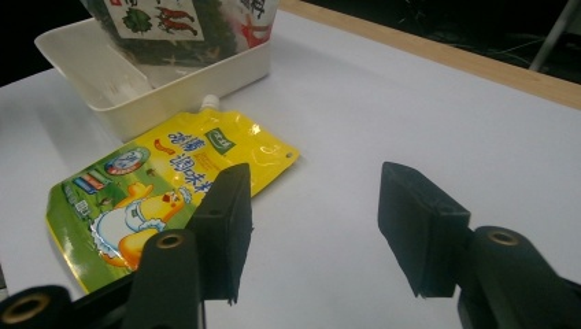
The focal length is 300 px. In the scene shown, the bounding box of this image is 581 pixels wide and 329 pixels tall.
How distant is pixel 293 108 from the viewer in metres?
0.352

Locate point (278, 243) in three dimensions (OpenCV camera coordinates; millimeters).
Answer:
(-9, 62, 235)

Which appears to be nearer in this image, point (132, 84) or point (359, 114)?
point (359, 114)

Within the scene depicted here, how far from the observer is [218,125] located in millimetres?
318

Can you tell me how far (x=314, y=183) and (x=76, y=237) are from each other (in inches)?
7.82

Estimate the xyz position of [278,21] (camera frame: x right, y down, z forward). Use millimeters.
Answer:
(-20, -253, 524)

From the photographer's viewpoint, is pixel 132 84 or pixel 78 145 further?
pixel 132 84

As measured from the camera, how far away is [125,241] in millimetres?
228

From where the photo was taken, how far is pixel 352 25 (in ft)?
1.739

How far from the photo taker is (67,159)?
32.0 cm

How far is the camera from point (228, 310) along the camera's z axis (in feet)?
0.669

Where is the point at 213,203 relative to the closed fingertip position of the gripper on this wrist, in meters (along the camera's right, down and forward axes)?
(-0.029, 0.004, -0.035)

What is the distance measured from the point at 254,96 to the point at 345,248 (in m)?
0.225

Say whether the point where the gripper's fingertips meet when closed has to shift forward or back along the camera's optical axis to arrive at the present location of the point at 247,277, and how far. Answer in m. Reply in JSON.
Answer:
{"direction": "forward", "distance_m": 0.106}

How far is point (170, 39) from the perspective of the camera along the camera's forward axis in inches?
12.78

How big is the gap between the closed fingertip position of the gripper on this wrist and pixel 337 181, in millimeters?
165

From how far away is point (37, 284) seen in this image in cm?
22.6

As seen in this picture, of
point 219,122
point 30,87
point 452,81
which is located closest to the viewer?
point 219,122

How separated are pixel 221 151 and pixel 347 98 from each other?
165 millimetres

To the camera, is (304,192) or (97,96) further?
(97,96)

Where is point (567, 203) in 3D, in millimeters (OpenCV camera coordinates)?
(227, 32, 242)

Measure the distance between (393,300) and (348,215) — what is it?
7.2 centimetres

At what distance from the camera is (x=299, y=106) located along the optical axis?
0.354 m

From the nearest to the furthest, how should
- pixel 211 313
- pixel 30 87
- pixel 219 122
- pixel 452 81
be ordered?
1. pixel 211 313
2. pixel 219 122
3. pixel 452 81
4. pixel 30 87

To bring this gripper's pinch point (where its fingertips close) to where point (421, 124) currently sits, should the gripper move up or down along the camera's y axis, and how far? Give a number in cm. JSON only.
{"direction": "up", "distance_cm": 5.0}

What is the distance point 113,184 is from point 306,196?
17.1 cm

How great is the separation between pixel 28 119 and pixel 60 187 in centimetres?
17.5
